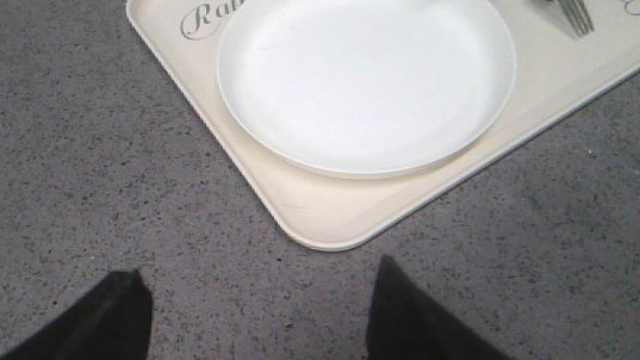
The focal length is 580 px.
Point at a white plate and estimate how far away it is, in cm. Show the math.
Position in the image: (366, 68)
Edge pixels: (217, 67), (515, 67)
Size in the image = 515 - 217 = 298 px
Actual size: about 18.2 cm
Distance from the camera = focal length * actual size / size in the image = 580 * 18.2 / 298 = 35.4 cm
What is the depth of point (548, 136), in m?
0.341
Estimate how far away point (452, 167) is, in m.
0.335
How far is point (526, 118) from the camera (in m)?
0.348
